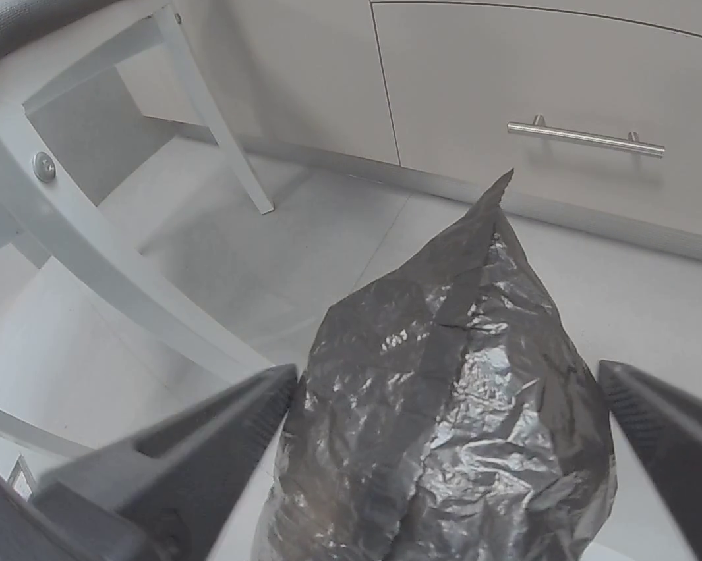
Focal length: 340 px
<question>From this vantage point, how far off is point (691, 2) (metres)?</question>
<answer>0.108 metres</answer>
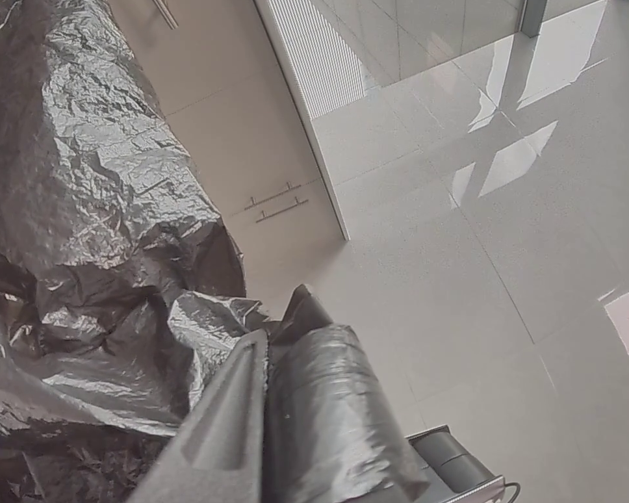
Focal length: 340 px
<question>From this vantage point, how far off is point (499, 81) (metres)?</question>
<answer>1.265 metres</answer>
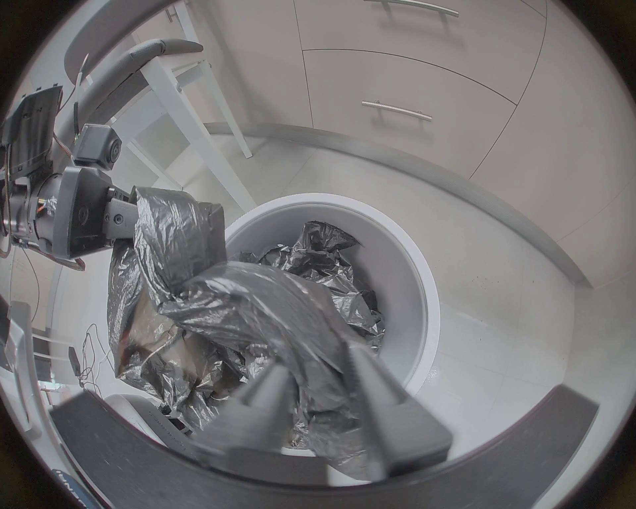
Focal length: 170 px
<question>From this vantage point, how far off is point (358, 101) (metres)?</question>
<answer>0.312 metres</answer>
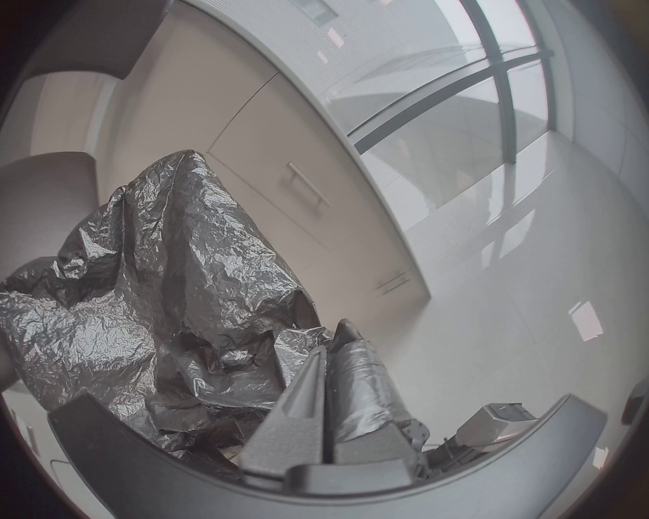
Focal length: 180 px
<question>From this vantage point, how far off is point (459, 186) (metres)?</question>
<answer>1.103 metres</answer>
